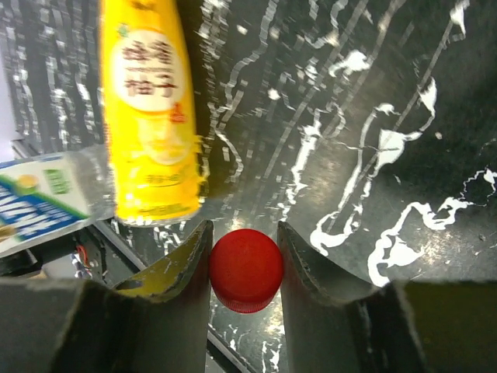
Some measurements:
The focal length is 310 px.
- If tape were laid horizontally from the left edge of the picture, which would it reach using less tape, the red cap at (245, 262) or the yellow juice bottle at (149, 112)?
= the yellow juice bottle
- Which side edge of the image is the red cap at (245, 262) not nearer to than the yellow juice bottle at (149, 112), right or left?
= left
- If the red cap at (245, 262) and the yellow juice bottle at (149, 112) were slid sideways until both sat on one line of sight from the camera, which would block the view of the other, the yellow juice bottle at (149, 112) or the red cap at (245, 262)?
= the red cap
